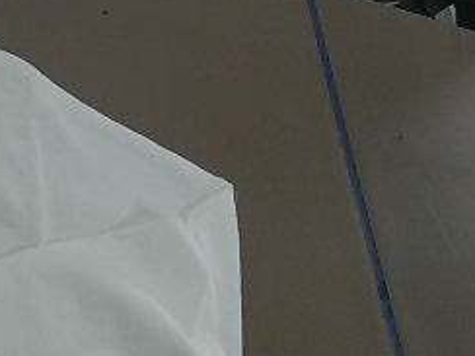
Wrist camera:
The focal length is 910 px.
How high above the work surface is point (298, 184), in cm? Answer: About 0.0cm
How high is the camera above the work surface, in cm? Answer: About 40.0cm
